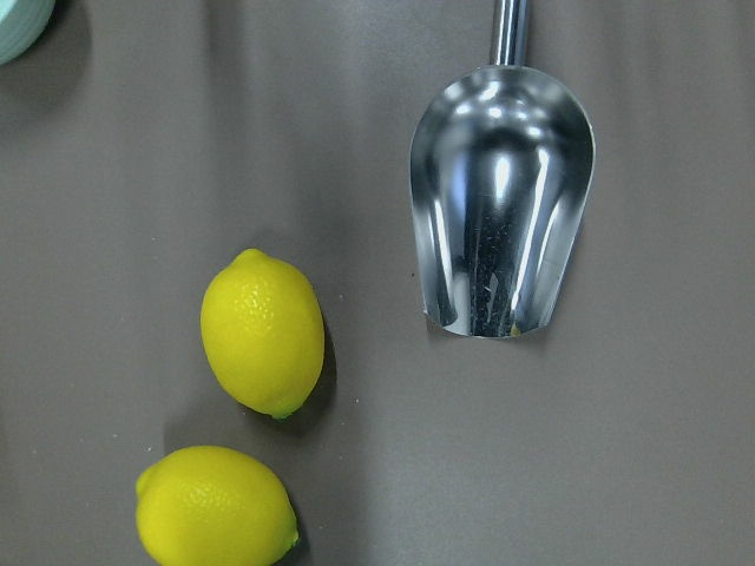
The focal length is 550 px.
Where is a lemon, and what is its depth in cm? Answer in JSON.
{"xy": [263, 333], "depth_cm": 27.5}
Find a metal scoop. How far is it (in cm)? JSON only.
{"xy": [501, 144], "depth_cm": 28.7}
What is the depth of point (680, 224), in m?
0.319
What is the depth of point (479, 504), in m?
0.325
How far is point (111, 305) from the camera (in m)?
0.348
